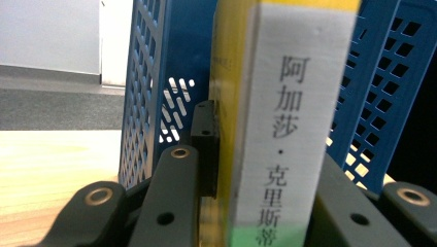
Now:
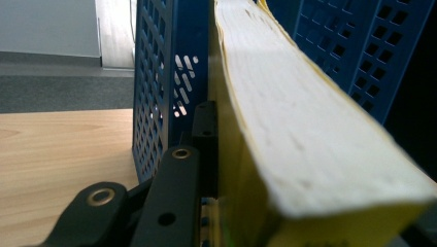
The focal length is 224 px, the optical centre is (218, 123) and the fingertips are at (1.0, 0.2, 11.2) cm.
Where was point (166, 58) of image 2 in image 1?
[154, 81]
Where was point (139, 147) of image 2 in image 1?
[125, 175]
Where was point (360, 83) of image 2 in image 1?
[359, 131]
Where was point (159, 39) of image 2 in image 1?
[149, 60]
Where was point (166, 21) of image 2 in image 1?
[156, 40]
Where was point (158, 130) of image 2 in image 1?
[142, 161]
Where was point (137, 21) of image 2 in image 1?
[130, 40]
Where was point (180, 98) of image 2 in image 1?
[174, 122]
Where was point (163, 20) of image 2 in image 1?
[154, 39]
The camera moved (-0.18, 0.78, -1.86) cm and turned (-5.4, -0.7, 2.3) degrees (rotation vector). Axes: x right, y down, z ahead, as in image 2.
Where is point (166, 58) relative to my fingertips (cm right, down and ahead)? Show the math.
In image 1: (154, 81)
Lens distortion: small
Corrected for the turn = (154, 81) rotated by (5.4, 0.7, -2.3) degrees = (153, 62)
Shift in x = 153 − 166 = -13 px
Pixels from centre = 153 − 218 = -65 px
Depth = (focal length × move right − pixels from centre × move ahead) / shift = (224 × (-0.18) − (-65) × (-1.86)) / (-13) = (-40.32 − 120.9) / (-13) = -161.22 / (-13) = 12.4 cm
Right of the camera = (x − centre x) × depth / focal length = (166 − 218) × 12.4 / 224 = -2.9 cm
Down from the camera = (y − centre y) × depth / focal length = (58 − 123) × 12.4 / 224 = -3.6 cm
From the fingertips = (right, down, depth) − fingertips = (-2.9, -3.6, 12.4) − (1.0, 0.2, 11.2) = (-3.9, -3.8, 1.2) cm
Between the fingers? no
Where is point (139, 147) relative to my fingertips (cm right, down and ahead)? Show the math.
In image 1: (125, 175)
Lens distortion: small
Corrected for the turn = (125, 175) rotated by (5.4, 0.7, -2.3) degrees = (132, 156)
Shift in y = 156 − 147 = 9 px, too small to triangulate
Estimated depth ≈ 24.8 cm
Right of the camera = (x − centre x) × depth / focal length = (139 − 218) × 24.8 / 224 = -8.7 cm
Down from the camera = (y − centre y) × depth / focal length = (147 − 123) × 24.8 / 224 = 2.7 cm
From the fingertips = (right, down, depth) − fingertips = (-8.7, 2.7, 24.8) − (1.0, 0.2, 11.2) = (-9.7, 2.5, 13.6) cm
Between the fingers? no
